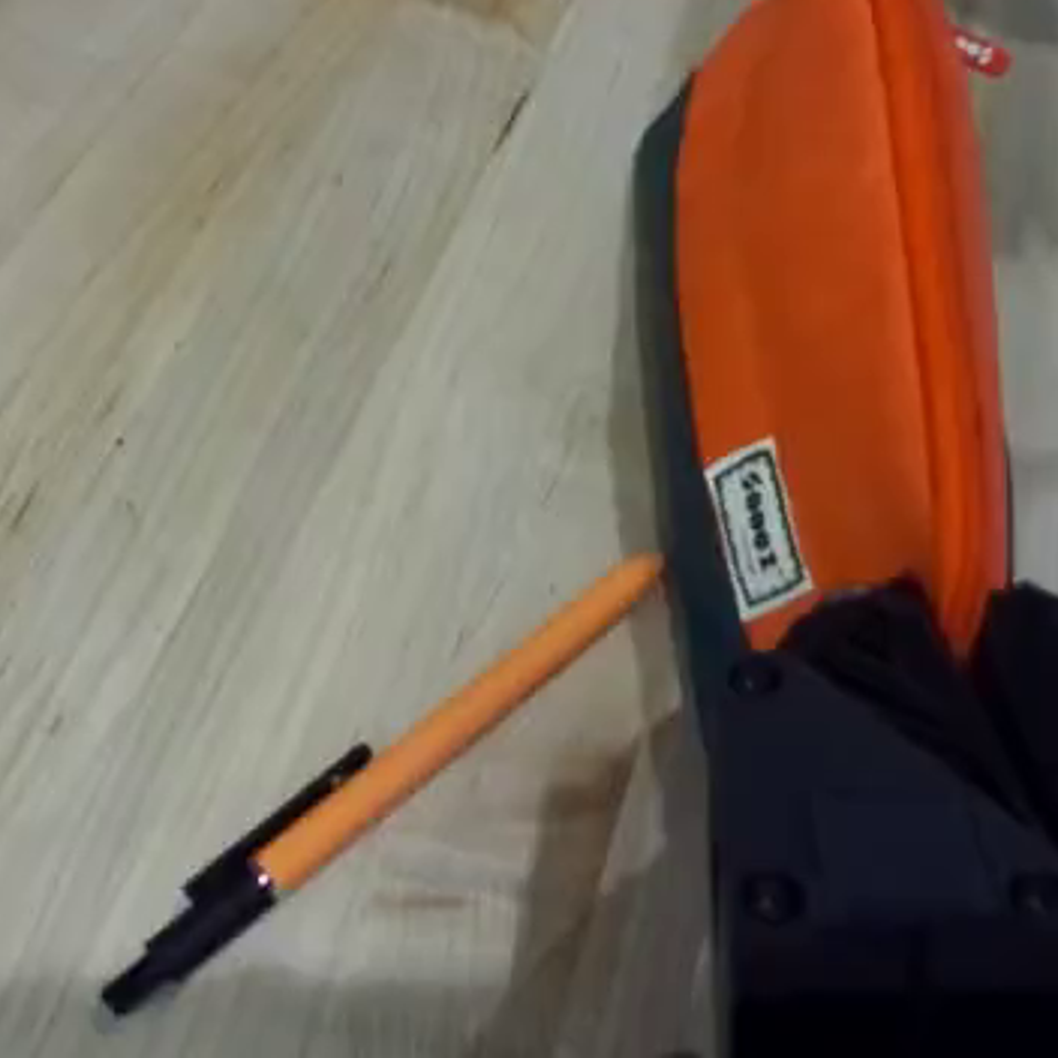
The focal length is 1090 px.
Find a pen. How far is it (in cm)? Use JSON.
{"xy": [365, 785], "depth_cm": 22.6}
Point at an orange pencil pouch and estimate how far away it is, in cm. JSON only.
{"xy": [813, 250], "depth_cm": 22.1}
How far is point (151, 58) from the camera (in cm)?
30.1
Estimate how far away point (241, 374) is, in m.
0.268
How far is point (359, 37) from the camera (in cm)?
32.6
